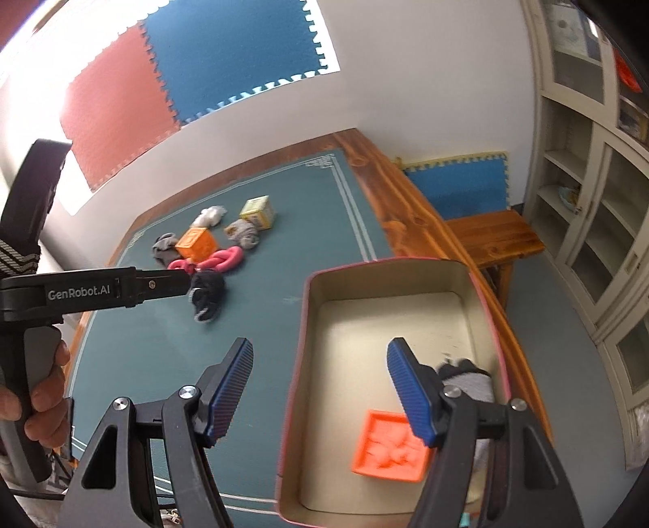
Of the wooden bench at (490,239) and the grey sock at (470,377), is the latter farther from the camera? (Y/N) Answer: N
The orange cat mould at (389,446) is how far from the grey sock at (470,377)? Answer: 3.4 inches
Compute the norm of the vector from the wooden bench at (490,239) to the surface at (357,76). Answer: 27.5 inches
